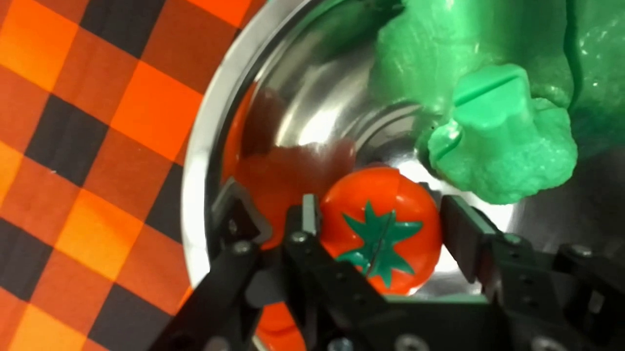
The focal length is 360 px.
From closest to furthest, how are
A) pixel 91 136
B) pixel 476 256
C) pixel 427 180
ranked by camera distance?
pixel 476 256, pixel 427 180, pixel 91 136

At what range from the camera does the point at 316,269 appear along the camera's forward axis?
3.98 inches

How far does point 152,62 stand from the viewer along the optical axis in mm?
202

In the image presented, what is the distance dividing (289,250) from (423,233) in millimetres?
65

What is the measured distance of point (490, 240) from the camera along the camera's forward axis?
0.129 meters

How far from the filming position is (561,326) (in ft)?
0.258

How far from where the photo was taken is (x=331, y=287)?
9.3 centimetres

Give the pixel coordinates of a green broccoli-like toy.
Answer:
[508, 146]

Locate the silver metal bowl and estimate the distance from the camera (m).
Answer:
(196,209), 0.126 m

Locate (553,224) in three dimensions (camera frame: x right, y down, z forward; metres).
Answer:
(0.120, 0.024, 0.179)

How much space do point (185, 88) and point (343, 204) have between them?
11.5 cm

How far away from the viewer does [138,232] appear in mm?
215

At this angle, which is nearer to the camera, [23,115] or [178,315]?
[178,315]

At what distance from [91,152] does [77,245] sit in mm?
59

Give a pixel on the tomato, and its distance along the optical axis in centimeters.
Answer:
(385, 234), 15.2 centimeters

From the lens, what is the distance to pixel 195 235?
0.127m

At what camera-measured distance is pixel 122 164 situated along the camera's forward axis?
211 mm

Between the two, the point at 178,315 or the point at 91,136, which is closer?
the point at 178,315

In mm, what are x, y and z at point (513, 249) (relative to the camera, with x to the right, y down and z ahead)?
(67, 25, 119)

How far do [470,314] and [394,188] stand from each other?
69 mm
